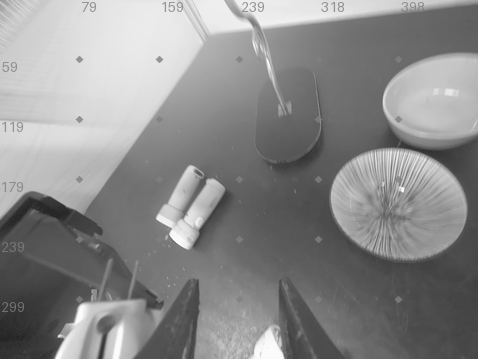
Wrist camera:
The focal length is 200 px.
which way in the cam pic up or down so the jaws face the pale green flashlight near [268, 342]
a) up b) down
b
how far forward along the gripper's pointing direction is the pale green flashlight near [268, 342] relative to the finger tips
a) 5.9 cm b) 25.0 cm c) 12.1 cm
a
